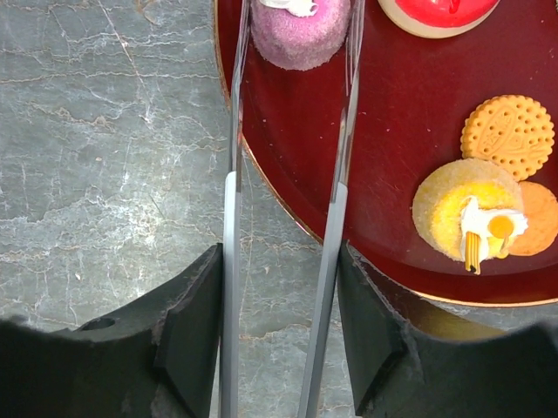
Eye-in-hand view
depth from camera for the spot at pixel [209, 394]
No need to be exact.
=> About 11 cm
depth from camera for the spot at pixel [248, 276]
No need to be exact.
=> About 23 cm
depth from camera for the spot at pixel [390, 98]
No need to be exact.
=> About 21 cm
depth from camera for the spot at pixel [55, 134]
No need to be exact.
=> About 23 cm
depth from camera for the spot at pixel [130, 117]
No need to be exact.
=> About 22 cm
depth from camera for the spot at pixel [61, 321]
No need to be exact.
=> About 24 cm
